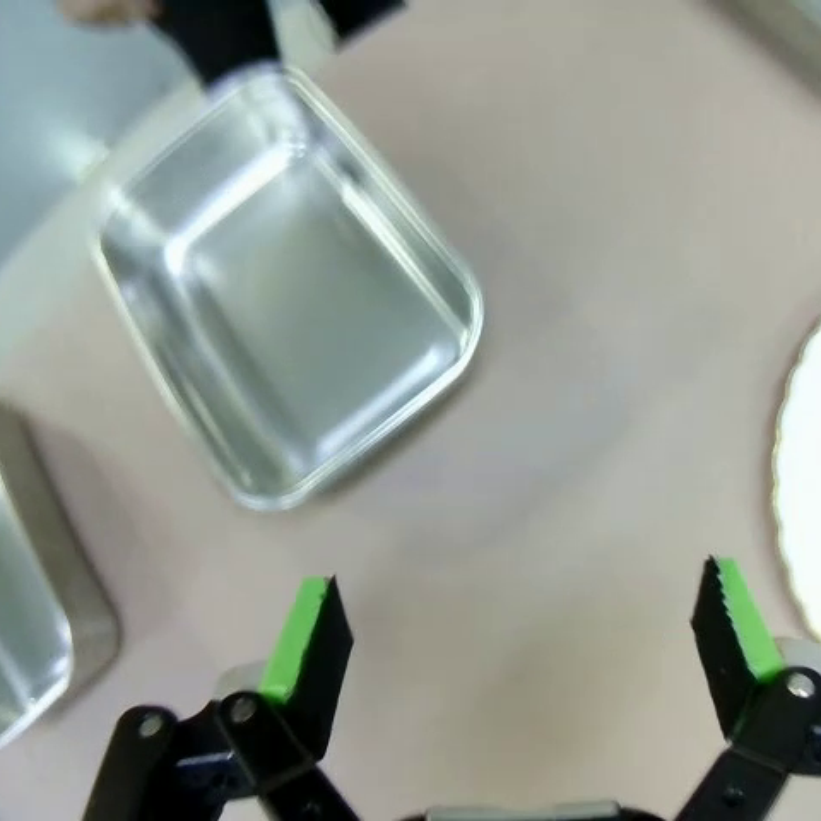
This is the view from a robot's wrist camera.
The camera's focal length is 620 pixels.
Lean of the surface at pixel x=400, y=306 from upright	90 degrees
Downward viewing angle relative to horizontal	77 degrees
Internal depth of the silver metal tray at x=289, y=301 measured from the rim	5.0 cm
